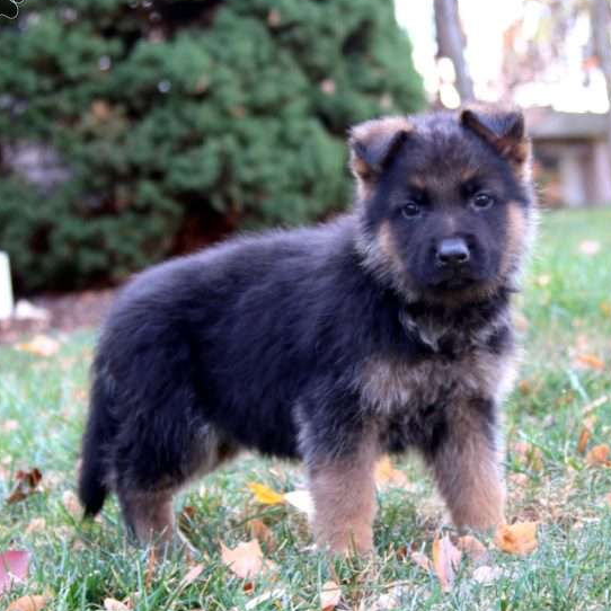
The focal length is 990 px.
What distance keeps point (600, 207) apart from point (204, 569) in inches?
612

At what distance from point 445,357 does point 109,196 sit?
6.58 m

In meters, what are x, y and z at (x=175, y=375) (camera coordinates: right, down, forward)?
(-0.50, 0.27, 3.81)

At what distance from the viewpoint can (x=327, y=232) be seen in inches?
154

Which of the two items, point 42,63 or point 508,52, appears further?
point 508,52

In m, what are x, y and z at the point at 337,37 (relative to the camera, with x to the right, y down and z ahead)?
(0.32, -2.63, 9.73)

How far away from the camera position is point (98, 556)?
3.33 meters

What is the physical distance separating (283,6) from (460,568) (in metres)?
7.30

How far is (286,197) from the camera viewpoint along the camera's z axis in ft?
31.3

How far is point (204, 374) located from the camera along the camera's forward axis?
3820 millimetres

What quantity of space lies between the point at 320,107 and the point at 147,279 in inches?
249

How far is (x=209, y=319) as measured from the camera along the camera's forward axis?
383 cm

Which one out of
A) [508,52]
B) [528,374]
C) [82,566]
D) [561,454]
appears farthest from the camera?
[508,52]

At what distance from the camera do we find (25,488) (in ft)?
13.8

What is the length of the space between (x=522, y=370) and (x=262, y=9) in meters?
5.47

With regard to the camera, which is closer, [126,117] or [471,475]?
[471,475]

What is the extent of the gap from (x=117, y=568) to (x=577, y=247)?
24.8 feet

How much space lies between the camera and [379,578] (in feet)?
9.93

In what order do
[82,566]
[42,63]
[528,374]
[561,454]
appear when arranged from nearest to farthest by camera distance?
[82,566] → [561,454] → [528,374] → [42,63]

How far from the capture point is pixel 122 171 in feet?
29.8

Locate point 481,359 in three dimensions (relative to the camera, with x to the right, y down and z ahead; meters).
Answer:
(0.61, 0.18, 3.40)

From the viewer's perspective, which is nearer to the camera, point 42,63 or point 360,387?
point 360,387

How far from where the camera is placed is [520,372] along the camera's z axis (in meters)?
5.12
